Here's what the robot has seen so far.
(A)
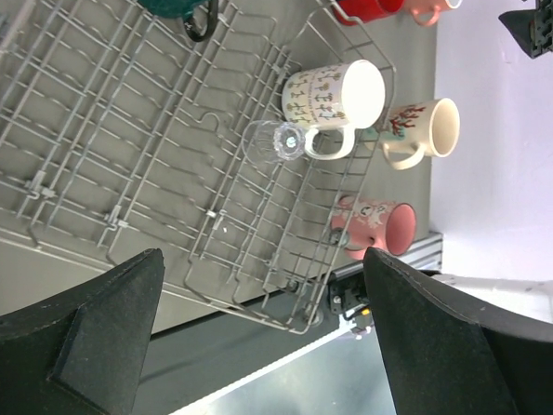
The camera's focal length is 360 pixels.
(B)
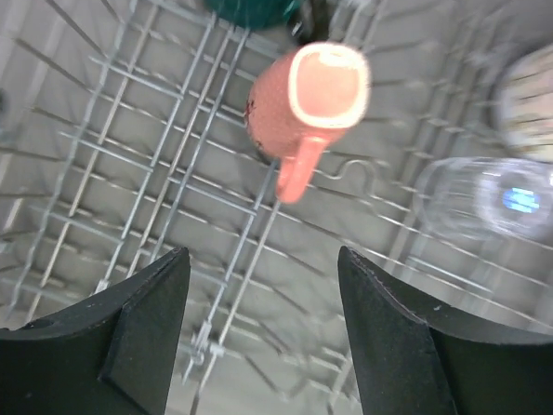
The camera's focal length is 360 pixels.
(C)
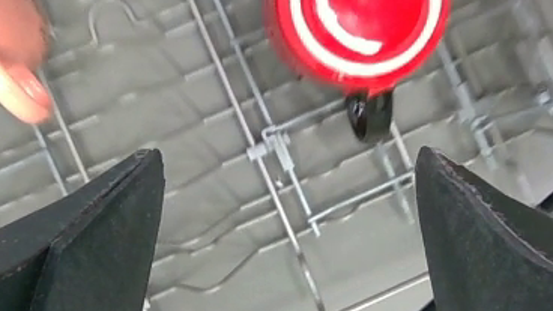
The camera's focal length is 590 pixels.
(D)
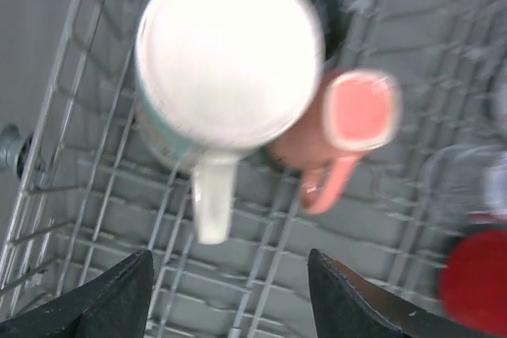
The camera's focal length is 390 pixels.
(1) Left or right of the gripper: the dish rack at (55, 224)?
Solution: left
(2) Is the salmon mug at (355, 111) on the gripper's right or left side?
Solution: right
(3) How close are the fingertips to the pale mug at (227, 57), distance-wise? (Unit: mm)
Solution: 79 mm
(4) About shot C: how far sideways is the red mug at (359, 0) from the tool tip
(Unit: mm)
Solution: 32 mm to the right
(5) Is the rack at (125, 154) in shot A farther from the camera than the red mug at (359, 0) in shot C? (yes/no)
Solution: yes
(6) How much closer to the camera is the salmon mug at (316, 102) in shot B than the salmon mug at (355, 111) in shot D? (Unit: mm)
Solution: 30 mm
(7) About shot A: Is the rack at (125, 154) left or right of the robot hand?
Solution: left
